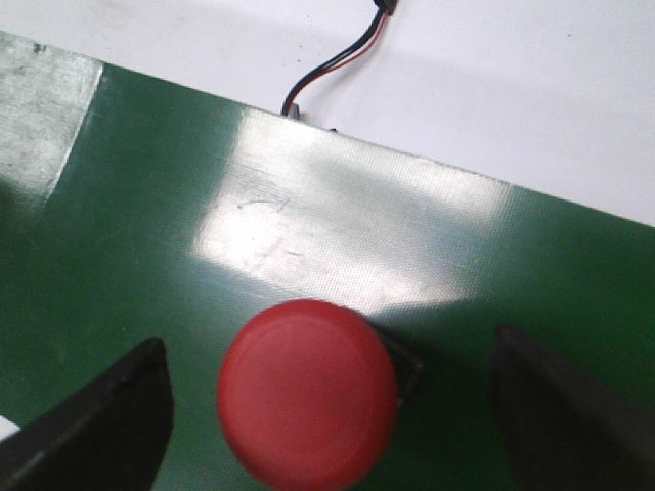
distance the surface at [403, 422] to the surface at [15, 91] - 0.21 m.
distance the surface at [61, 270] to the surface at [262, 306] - 0.09 m.
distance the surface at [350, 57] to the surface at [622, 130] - 0.14 m.
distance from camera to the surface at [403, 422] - 0.17 m.
